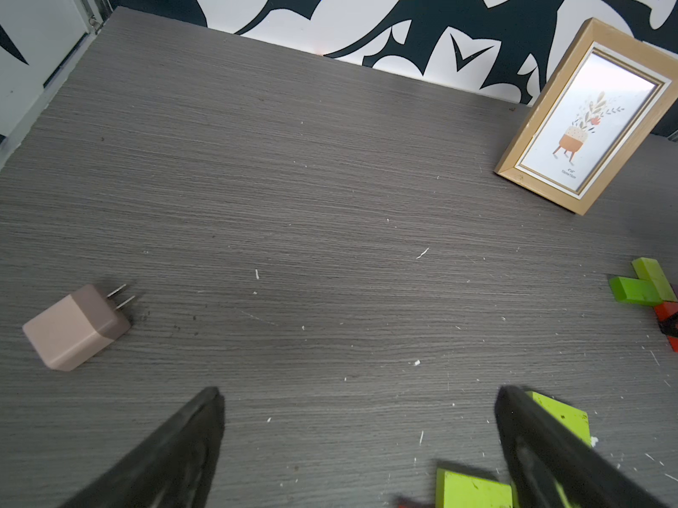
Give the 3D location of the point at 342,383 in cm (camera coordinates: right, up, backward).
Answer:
(0.4, -10.6, -25.4)

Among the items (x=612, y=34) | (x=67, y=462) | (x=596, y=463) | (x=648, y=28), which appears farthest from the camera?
(x=648, y=28)

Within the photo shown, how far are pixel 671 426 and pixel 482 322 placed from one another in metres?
0.225

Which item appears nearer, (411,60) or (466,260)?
(466,260)

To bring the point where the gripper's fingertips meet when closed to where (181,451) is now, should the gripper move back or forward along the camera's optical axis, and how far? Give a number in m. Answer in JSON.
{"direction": "back", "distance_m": 0.017}

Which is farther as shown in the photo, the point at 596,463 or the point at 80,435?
the point at 80,435

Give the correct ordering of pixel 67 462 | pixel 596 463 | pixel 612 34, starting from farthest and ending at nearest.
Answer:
pixel 612 34, pixel 67 462, pixel 596 463

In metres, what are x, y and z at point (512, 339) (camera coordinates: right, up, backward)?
(0.188, -0.086, -0.300)

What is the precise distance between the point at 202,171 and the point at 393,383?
11.43 inches

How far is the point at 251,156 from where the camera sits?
0.347m

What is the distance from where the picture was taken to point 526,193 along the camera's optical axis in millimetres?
408

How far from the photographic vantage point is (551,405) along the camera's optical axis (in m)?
0.262

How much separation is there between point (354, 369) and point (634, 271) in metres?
0.427

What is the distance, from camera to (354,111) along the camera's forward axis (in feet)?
1.384

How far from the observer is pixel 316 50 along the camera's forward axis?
46.7cm

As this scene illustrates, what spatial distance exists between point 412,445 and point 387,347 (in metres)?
0.077

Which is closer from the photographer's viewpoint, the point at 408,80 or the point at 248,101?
the point at 248,101

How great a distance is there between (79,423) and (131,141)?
0.855 ft

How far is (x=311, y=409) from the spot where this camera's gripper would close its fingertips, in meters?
0.165

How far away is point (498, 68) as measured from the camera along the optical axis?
19.20 inches

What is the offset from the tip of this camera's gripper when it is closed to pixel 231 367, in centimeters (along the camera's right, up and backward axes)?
(-9.5, -4.1, -14.9)

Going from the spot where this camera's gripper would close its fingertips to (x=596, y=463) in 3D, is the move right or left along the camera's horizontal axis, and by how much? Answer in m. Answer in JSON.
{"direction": "right", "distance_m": 0.051}

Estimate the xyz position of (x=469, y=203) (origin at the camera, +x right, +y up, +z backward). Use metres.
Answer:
(0.179, 0.065, -0.377)

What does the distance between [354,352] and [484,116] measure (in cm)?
44.8

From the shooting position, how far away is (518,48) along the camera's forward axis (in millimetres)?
459

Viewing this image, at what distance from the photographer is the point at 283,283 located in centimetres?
28.4

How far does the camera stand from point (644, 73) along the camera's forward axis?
1.034 ft
